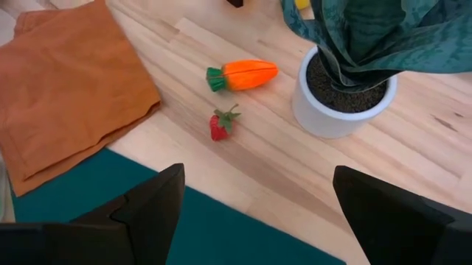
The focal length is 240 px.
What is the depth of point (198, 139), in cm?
32.1
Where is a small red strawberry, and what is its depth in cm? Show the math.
Pixel: (222, 118)
Edges: (222, 112), (228, 134)
Span in the image = sqrt((228 - 222)^2 + (134 - 112)^2) = 23 px
True span: about 2.9 cm
Depth = focal length * true span / span in the image = 240 * 2.9 / 23 = 30.3 cm
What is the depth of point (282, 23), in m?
0.355
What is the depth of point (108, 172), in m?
0.319
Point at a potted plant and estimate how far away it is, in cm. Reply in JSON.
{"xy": [382, 37], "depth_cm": 17.0}
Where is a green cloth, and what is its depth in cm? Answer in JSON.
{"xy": [222, 238], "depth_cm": 28.0}
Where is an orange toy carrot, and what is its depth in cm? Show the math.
Pixel: (246, 73)
Edges: (207, 80), (277, 70)
Span in the image = sqrt((277 - 207)^2 + (80 - 70)^2) = 71 px
True span: about 9.2 cm
Depth = focal length * true span / span in the image = 240 * 9.2 / 71 = 31.1 cm
